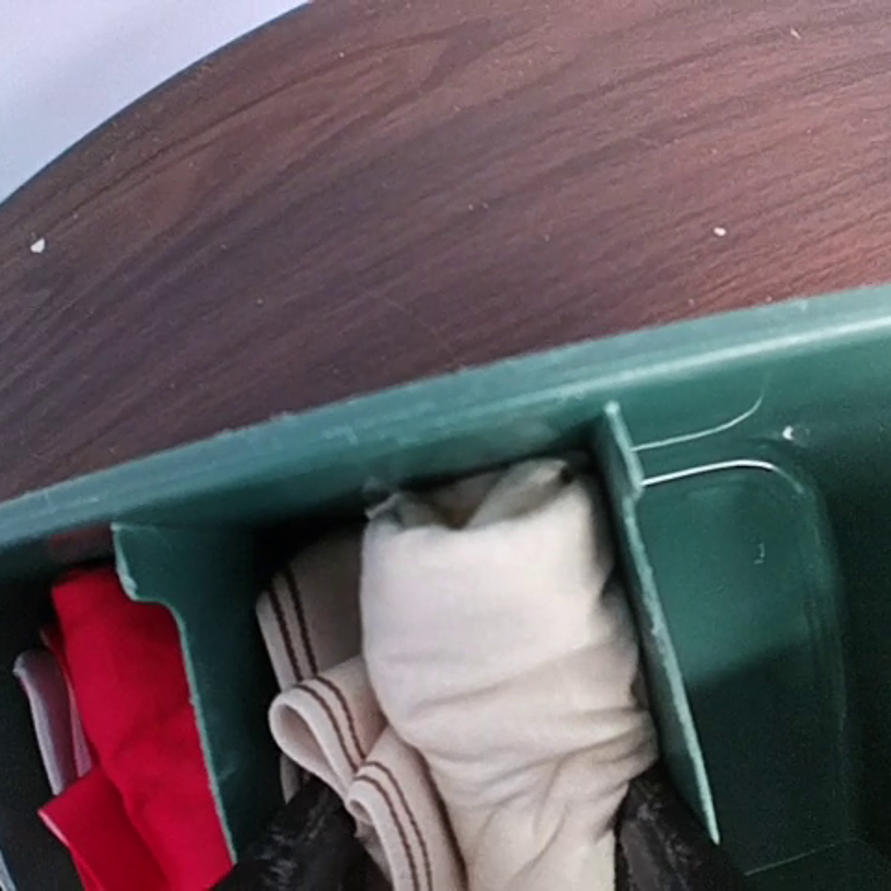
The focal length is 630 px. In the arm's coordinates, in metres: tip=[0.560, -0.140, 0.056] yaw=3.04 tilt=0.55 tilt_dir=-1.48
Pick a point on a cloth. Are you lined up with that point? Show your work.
Cloth: at (494, 620)
Going straight down, the gripper lands at: (487, 788)
Offset right in the picture ≈ 0.004 m
Offset up in the picture ≈ 0.032 m
Picture right, in the arm's axes = (cos(yaw), sin(yaw)) = (cos(3.04), sin(3.04)) = (-0.995, 0.101)
Picture up, in the arm's axes = (-sin(yaw), cos(yaw)) = (-0.101, -0.995)
Move = offset right · picture right + offset up · picture up = 0.004 · (-0.995, 0.101) + 0.032 · (-0.101, -0.995) = (-0.007, -0.031) m
Target = tip + move = (0.560, -0.140) + (-0.007, -0.031) = (0.553, -0.171) m
Distance to move = √((-0.007)² + (-0.031)²) = 0.032 m
Lined up (within 0.02 m)? 0.032 ≥ 0.02, so no
